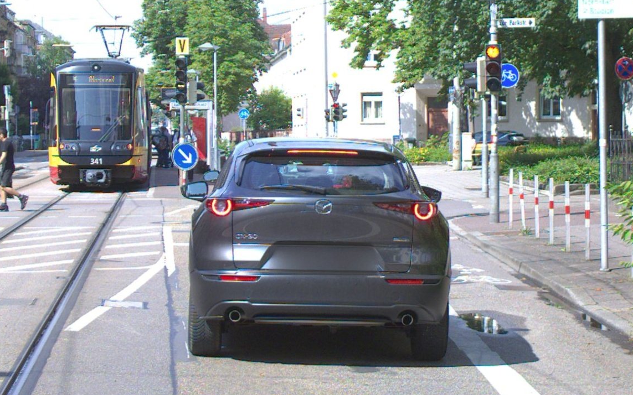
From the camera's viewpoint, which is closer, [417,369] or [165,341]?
[417,369]

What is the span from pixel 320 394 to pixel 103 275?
8.93 m

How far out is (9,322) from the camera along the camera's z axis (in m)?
15.2

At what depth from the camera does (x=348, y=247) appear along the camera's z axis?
489 inches

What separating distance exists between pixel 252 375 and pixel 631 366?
3018mm

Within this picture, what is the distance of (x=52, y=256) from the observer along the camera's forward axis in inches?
910

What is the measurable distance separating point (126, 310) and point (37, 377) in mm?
4649

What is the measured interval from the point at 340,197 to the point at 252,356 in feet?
4.02

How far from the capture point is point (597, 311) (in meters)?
18.2

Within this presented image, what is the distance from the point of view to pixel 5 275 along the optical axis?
20.2m

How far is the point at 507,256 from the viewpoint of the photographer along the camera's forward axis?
83.6ft

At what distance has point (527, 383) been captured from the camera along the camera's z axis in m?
12.2

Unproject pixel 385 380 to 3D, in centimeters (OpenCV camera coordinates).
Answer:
(44, 116, 1216)

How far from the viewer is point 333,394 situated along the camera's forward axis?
11.4 meters

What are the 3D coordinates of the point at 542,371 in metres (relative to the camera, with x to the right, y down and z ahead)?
(1.55, 1.19, 13.08)

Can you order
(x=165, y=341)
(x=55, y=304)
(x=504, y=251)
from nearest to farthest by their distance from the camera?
(x=165, y=341) < (x=55, y=304) < (x=504, y=251)

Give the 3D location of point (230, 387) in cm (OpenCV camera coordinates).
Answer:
(-53, 116, 1165)

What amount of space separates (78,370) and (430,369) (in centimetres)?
236

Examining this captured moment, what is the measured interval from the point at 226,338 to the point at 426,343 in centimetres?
137

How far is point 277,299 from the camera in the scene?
486 inches

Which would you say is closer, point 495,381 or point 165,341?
point 495,381

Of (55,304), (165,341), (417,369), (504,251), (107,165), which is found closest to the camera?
(417,369)

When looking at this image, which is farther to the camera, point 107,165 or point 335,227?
point 107,165
